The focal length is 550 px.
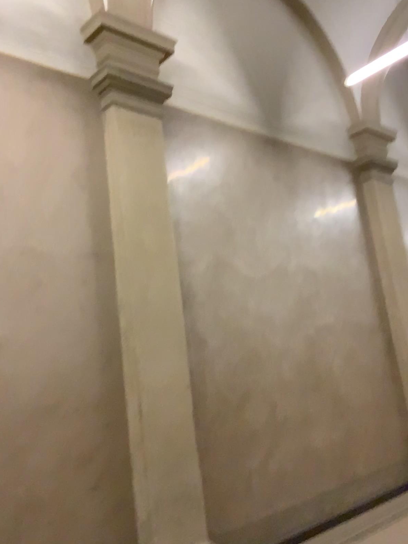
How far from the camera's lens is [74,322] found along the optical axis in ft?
13.8

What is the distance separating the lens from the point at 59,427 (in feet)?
12.9

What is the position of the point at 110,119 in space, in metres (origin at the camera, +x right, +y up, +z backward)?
(-0.82, 1.34, -4.73)

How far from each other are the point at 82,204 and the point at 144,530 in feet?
8.36

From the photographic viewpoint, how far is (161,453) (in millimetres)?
4287

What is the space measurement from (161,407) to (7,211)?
1.91 meters

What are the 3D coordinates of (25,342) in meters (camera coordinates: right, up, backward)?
(-1.26, -0.50, -3.91)

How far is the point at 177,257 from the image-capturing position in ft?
15.8

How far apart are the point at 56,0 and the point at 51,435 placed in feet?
12.3

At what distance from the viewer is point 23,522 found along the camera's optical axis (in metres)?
3.64

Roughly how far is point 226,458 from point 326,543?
1059 mm

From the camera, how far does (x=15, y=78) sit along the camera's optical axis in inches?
168

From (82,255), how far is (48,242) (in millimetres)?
307

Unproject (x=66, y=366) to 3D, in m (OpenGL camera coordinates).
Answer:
(-1.01, -0.69, -4.09)

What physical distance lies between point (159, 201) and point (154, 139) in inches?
22.7

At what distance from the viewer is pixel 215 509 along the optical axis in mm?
4778

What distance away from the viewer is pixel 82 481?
398 cm

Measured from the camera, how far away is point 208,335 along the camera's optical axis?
5.03 m
